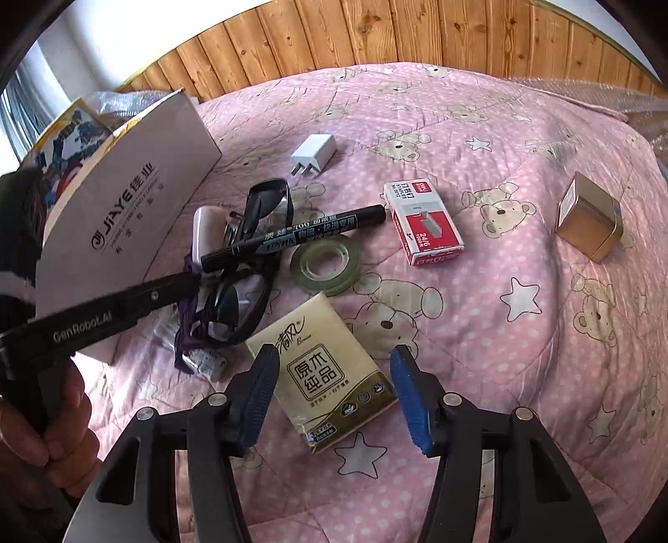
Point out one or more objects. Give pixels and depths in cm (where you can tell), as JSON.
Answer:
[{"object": "staple box", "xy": [423, 227], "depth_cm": 15.9}, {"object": "bed", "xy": [522, 234], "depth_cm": 14.6}, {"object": "gold tin", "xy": [590, 217]}, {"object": "white charger", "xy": [312, 154], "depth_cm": 22.0}, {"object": "tissue pack", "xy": [329, 371], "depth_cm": 12.2}, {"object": "black marker", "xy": [292, 240], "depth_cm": 17.3}]

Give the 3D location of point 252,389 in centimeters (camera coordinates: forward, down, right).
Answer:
(8.1, 3.7, -2.8)

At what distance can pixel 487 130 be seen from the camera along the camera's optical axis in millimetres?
224

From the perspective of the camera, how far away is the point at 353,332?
15.4 cm

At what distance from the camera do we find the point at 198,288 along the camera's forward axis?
15.7cm

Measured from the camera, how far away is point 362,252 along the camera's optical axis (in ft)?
0.589

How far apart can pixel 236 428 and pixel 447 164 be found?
249mm

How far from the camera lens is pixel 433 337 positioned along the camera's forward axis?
0.465 ft

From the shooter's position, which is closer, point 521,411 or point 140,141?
point 521,411

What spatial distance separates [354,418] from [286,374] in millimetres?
41

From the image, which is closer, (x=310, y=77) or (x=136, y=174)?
(x=136, y=174)

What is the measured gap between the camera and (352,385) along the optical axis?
0.117 m

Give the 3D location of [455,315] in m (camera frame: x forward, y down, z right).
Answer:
(0.144, 0.020, 0.074)

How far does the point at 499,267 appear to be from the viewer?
14.7 centimetres

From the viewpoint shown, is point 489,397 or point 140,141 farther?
point 140,141

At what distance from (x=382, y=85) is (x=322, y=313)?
398mm

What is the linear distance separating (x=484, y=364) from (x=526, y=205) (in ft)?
0.424

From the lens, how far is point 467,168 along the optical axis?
19.8 centimetres
